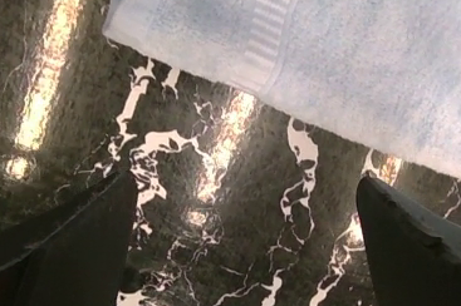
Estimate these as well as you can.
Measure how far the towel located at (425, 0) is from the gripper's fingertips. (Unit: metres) 0.17 m
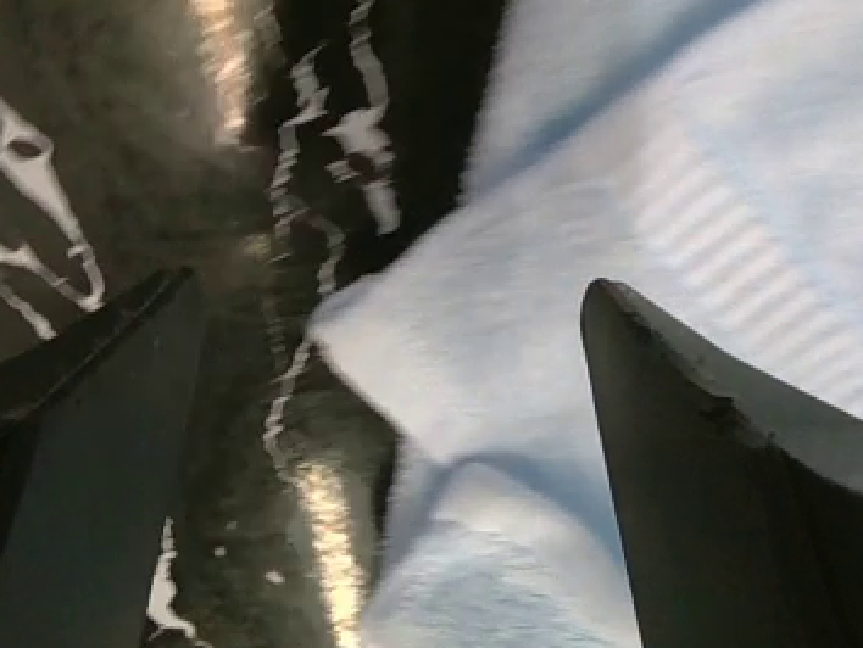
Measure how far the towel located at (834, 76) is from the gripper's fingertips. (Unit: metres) 0.08 m
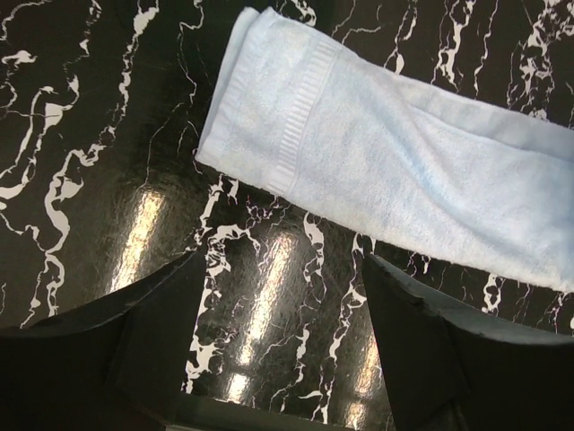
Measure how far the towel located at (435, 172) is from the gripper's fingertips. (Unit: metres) 0.25 m
